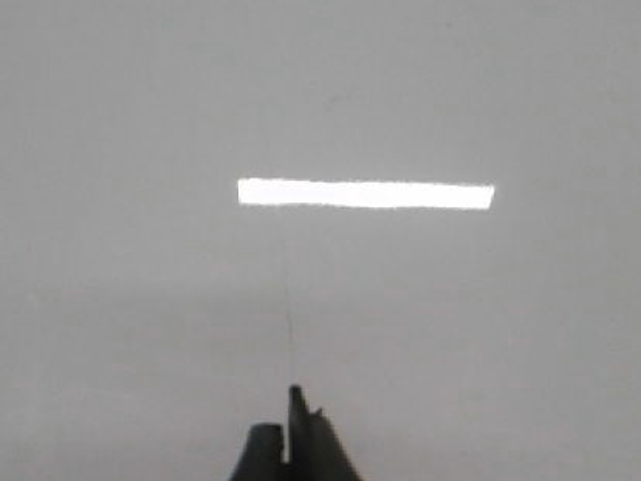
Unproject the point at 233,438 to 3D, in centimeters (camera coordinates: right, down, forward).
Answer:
(-3.7, 8.4, 32.0)

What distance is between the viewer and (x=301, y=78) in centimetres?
32.0

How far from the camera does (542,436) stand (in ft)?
1.059

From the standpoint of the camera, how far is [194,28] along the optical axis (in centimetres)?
31.9

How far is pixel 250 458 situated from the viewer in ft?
0.317

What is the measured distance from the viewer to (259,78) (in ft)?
1.049

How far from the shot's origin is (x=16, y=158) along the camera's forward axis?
321mm

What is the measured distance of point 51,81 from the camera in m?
0.320

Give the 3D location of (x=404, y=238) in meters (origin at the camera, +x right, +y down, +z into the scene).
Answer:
(0.035, -0.001, 0.319)

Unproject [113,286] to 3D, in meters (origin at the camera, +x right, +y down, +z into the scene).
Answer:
(-0.088, 0.020, 0.320)

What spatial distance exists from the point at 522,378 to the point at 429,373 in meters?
0.038

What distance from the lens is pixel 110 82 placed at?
0.320 m

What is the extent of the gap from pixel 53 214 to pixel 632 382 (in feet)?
0.829

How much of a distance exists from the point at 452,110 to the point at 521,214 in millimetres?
51

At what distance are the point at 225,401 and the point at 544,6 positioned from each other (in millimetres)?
210

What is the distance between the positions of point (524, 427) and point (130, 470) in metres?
0.168

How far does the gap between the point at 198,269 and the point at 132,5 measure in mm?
113

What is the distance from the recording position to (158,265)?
0.320 meters
